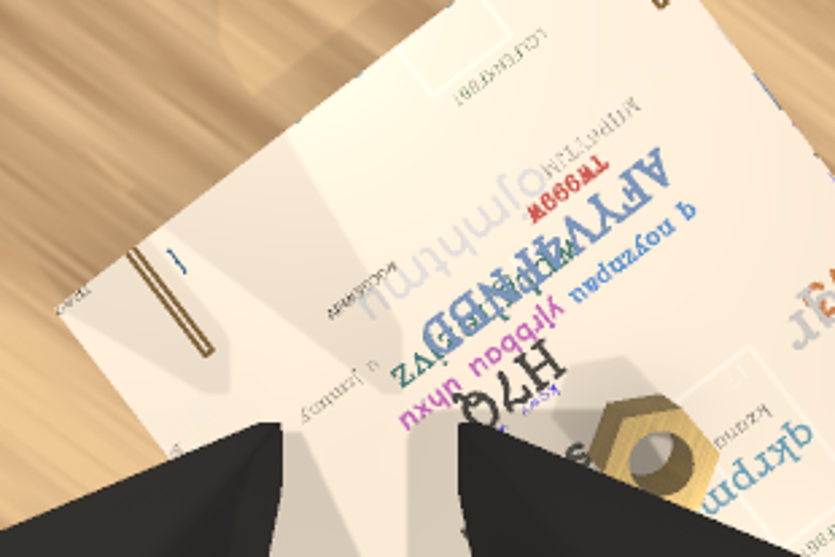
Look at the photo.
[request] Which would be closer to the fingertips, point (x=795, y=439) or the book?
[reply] the book
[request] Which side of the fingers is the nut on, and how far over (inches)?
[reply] right: 2.4 inches
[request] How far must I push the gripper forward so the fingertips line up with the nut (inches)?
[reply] 0.4 inches
